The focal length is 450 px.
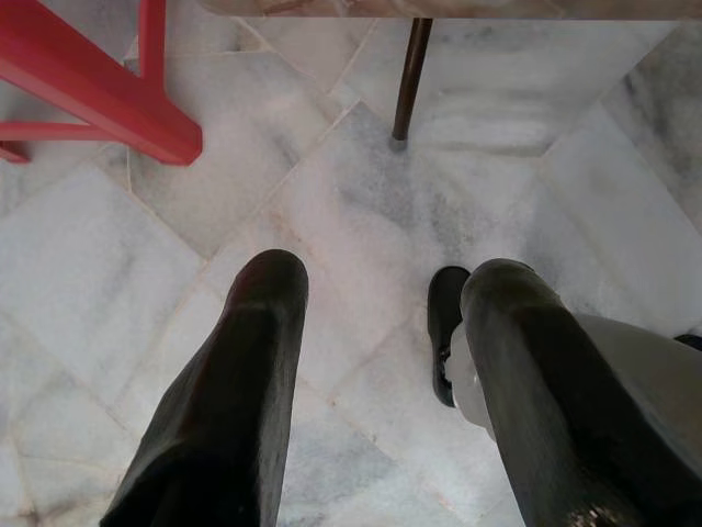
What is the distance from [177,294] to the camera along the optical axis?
0.663 metres

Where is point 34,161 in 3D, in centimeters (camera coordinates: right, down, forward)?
(-50.3, -15.4, 69.0)

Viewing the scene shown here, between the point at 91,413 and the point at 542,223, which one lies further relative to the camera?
the point at 91,413

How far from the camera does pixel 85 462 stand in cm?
67.7

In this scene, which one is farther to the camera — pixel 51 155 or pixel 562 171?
pixel 51 155

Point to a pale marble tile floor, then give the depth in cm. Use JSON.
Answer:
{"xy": [329, 176], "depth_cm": 64.3}

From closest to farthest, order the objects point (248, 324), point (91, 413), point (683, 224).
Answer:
point (248, 324)
point (683, 224)
point (91, 413)

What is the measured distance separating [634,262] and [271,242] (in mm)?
518

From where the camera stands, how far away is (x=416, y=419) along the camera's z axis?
62.6cm

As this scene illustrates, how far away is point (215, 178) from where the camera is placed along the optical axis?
659 millimetres

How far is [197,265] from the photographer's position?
660mm

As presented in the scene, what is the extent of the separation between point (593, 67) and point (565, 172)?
0.507 ft

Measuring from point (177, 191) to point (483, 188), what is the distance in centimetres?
45.3

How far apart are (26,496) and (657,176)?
1.066m

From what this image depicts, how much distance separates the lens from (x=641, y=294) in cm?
60.7

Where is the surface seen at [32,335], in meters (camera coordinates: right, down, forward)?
(-0.507, 0.121, 0.690)

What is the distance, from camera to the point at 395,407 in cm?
62.9

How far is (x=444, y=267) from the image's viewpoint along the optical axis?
62.5cm
